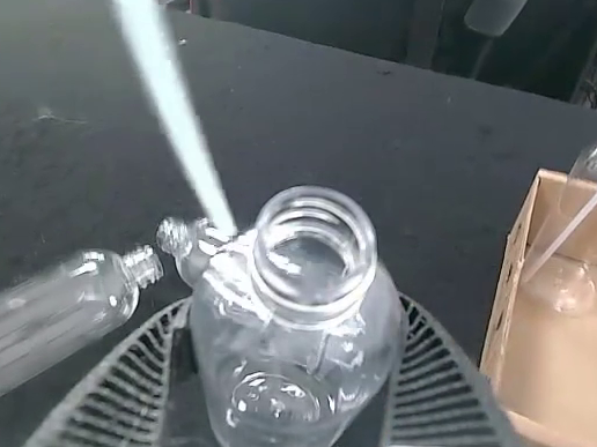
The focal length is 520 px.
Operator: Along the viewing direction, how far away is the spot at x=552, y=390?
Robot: 9.6 in
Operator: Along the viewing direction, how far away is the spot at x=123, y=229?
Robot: 11.9 in
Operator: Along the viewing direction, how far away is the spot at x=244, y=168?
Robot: 13.3 in
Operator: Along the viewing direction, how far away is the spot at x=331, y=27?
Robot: 31.2 in
